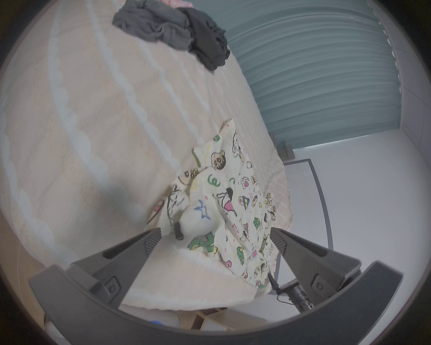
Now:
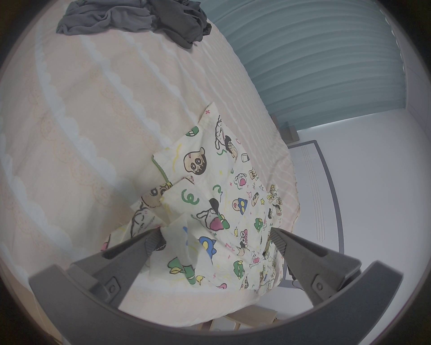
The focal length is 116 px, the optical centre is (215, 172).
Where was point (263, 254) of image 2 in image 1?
[259, 252]
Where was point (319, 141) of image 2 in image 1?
[313, 159]
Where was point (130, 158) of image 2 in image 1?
[180, 146]
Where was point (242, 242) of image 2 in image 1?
[244, 232]
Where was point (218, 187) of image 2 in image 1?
[233, 180]
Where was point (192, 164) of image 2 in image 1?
[215, 161]
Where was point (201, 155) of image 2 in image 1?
[221, 156]
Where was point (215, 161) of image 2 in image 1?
[232, 161]
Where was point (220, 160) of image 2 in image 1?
[236, 161]
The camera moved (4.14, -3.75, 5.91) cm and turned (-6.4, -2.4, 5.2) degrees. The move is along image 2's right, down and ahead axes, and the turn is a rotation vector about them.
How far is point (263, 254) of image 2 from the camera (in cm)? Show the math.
In image 1: (259, 252)
Lens distortion: too large to triangulate
Estimated depth ~ 32.2 cm
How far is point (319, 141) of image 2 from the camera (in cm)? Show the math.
In image 1: (313, 159)
Lens distortion: too large to triangulate
Estimated depth ~ 110.9 cm
